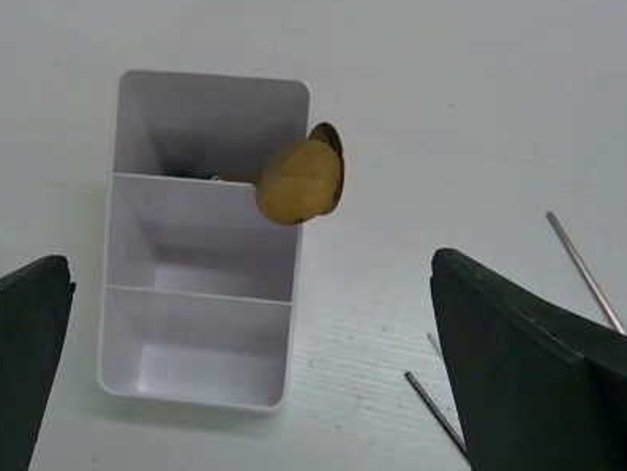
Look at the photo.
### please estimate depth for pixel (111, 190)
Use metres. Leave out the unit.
0.294

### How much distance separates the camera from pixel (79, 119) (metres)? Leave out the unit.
0.430

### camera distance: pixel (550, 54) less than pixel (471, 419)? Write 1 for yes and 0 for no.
0

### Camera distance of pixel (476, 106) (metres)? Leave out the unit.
0.443

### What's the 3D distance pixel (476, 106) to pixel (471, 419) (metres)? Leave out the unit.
0.352

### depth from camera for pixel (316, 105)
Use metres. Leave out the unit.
0.439

